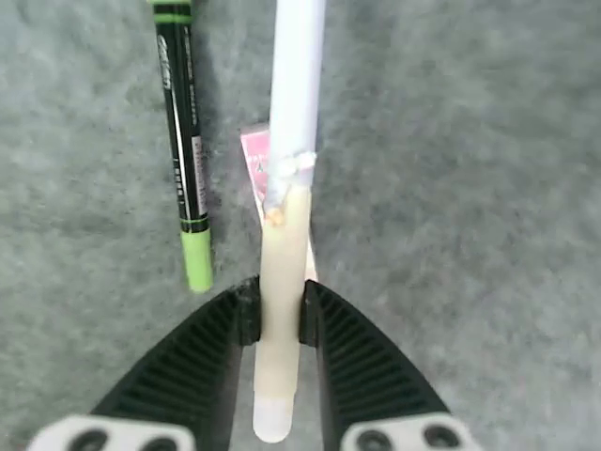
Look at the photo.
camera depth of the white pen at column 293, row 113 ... 4.5 in
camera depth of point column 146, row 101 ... 5.8 in
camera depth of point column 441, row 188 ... 6.4 in
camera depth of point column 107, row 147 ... 6.0 in
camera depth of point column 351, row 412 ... 3.3 in
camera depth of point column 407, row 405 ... 3.3 in
